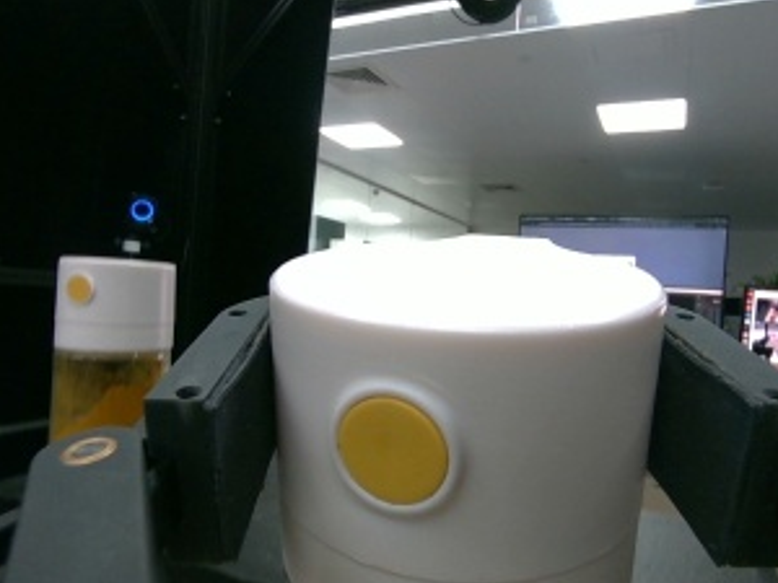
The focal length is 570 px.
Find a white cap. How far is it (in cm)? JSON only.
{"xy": [112, 291], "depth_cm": 25.1}
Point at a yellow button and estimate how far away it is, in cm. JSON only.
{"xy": [392, 446], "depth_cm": 7.0}
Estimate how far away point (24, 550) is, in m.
0.055
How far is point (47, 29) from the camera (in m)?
1.157
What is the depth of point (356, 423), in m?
0.071
